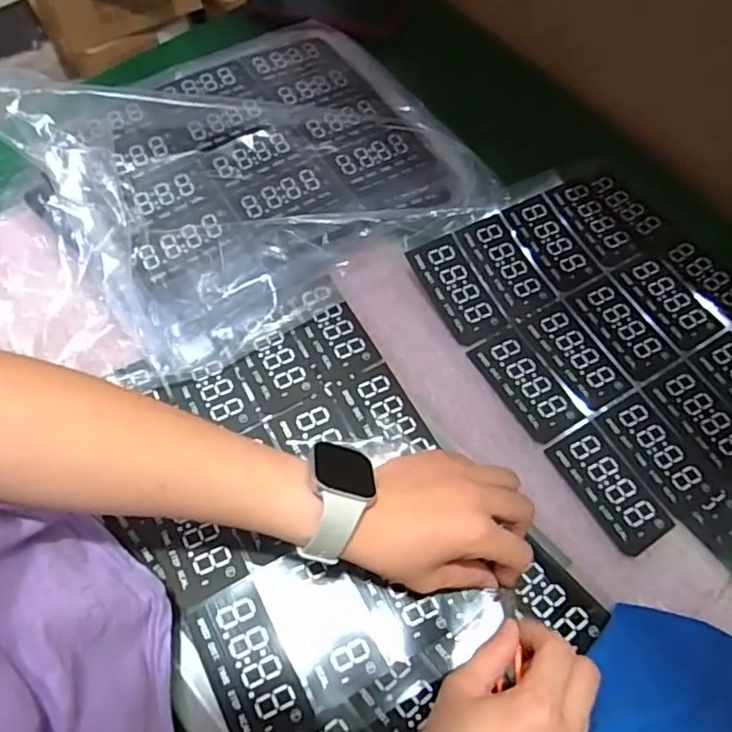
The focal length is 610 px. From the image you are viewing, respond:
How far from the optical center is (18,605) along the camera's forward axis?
0.279 meters

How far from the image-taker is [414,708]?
370 mm

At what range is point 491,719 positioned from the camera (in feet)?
1.035

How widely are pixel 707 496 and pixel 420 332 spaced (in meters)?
0.240

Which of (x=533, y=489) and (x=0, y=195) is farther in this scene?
(x=0, y=195)

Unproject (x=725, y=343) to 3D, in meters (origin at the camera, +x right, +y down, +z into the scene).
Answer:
(0.292, -0.018, 0.493)

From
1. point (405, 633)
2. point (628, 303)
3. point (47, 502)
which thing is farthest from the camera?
point (628, 303)

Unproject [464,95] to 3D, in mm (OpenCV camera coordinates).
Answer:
(117, -321, 719)

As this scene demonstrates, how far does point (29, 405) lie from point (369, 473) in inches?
7.30

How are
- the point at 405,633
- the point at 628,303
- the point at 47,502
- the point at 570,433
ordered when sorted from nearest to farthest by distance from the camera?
the point at 47,502 < the point at 405,633 < the point at 570,433 < the point at 628,303

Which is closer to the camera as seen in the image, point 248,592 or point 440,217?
point 248,592

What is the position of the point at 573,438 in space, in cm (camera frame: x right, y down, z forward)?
(15.2, 5.3, 44.6)

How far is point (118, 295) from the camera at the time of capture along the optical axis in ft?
1.510

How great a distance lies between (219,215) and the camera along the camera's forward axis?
510 mm

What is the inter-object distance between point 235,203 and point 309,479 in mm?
278

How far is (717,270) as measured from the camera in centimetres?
52.6

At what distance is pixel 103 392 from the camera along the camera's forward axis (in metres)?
0.311

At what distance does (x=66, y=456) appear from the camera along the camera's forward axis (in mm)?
284

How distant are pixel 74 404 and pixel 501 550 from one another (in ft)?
0.792

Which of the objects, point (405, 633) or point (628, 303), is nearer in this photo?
point (405, 633)

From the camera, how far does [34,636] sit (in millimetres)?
273

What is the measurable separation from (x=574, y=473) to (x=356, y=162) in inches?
12.64

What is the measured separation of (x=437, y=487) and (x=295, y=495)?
86mm
